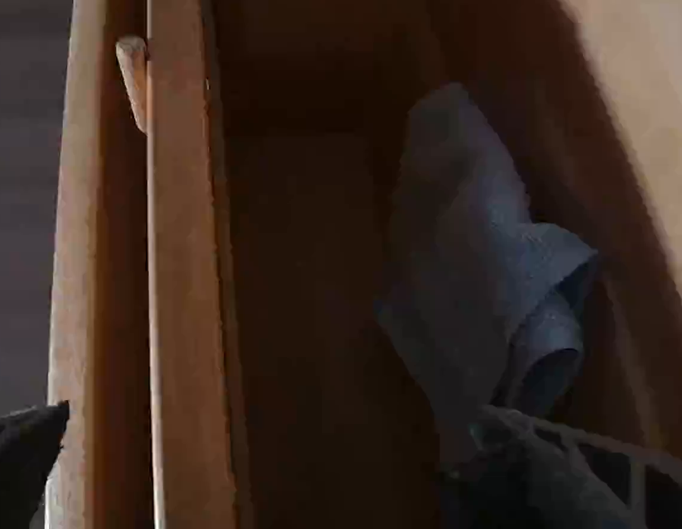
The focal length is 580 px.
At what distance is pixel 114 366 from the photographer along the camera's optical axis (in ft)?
0.58

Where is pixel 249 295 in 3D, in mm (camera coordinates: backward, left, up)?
(-489, 76, -26)

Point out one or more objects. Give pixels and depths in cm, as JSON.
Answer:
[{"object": "light-blue towel", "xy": [474, 248], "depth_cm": 26.3}]

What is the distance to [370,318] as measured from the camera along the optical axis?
486mm

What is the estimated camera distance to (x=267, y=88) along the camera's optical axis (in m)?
0.48

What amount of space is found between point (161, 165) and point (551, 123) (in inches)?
7.28

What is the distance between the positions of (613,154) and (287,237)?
0.32 m

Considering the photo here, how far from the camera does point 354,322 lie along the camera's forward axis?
48.4cm

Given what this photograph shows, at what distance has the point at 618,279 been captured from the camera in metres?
0.23

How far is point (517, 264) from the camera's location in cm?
23.1

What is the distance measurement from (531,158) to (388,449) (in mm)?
255

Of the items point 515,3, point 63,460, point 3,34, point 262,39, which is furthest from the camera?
point 3,34

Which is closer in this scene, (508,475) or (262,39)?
(508,475)

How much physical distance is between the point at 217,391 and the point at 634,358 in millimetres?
165

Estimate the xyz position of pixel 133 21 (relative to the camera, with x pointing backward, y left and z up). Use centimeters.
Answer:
(-23.4, 8.7, 10.4)

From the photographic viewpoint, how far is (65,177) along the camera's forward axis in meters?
0.19

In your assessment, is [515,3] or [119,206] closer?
[119,206]

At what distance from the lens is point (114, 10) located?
22.2 centimetres
